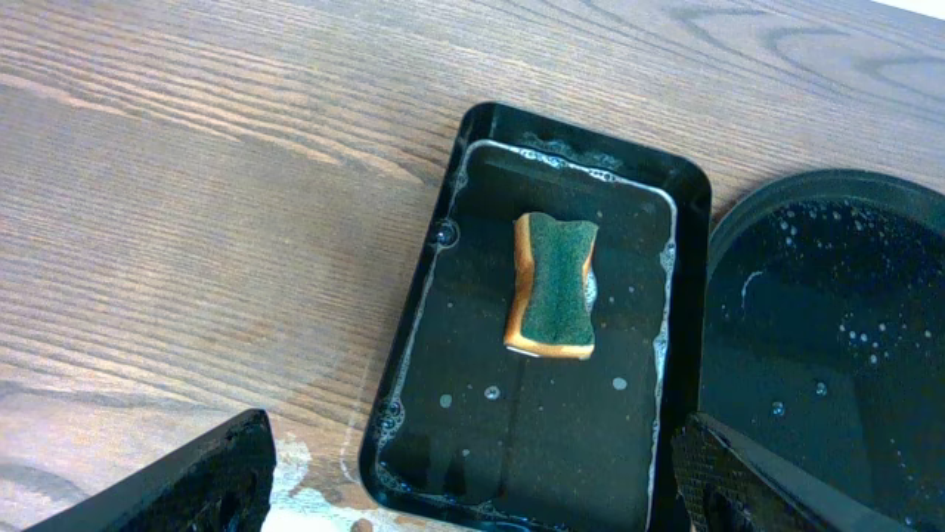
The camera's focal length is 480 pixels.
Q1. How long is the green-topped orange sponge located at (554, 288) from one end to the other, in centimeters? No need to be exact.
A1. 9

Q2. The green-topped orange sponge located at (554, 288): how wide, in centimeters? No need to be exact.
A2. 5

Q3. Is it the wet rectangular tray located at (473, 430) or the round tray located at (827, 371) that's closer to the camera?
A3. wet rectangular tray

